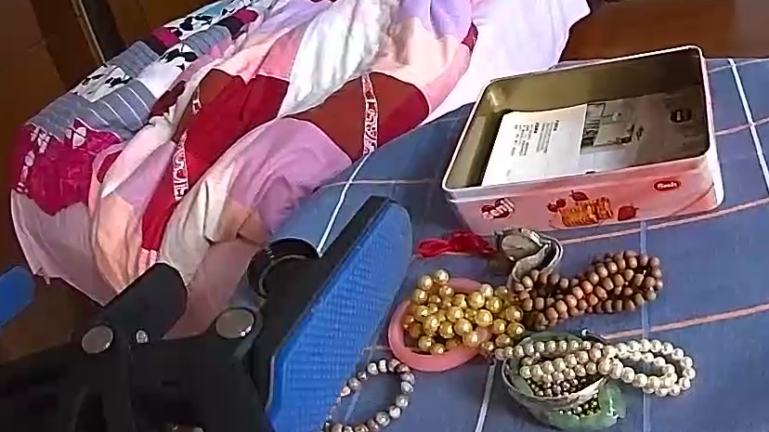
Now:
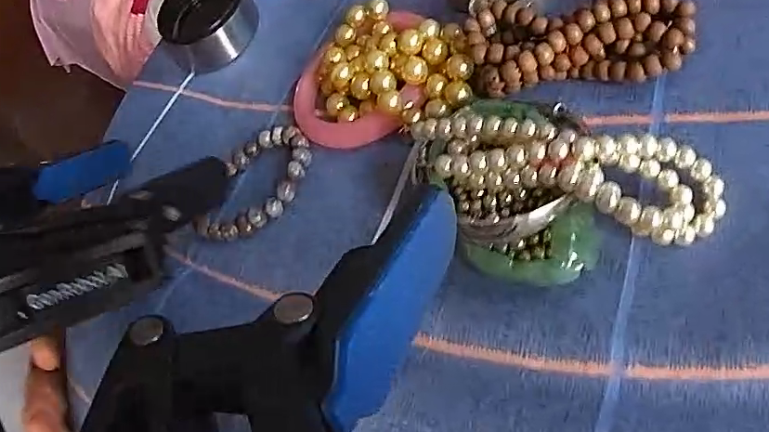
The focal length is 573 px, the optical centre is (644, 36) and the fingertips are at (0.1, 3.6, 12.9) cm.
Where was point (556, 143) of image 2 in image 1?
[592, 350]
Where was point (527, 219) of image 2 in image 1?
[581, 394]
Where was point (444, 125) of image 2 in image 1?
[517, 350]
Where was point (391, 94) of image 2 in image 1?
[471, 334]
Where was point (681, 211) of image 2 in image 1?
[669, 377]
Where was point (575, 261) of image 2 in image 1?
[613, 413]
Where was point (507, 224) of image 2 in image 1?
[570, 398]
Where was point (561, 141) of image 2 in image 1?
[595, 349]
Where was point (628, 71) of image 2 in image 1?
[624, 304]
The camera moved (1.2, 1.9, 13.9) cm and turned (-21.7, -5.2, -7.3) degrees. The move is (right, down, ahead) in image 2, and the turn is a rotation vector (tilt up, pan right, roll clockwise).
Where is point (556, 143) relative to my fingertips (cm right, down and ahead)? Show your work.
Same point in image 1: (592, 350)
Lens distortion: too large to triangulate
Estimated depth ≈ 16.7 cm
Right of the camera = (x − centre x) × depth ÷ focal length = (556 − 644) × 16.7 ÷ 573 = -2.6 cm
Down from the camera = (y − centre y) × depth ÷ focal length = (143 − 36) × 16.7 ÷ 573 = 3.1 cm
Offset = (right, down, depth) − fingertips = (-2.6, 3.1, 16.7) − (0.1, 3.6, 12.9) = (-2.7, -0.5, 3.8) cm
Between the fingers? no
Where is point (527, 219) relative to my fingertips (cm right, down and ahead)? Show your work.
Same point in image 1: (581, 394)
Lens distortion: too large to triangulate
Estimated depth ≈ 15.7 cm
Right of the camera ≈ -3.4 cm
Down from the camera ≈ 5.3 cm
Offset = (right, down, depth) − fingertips = (-3.4, 5.3, 15.7) − (0.1, 3.6, 12.9) = (-3.5, 1.7, 2.8) cm
Between the fingers? no
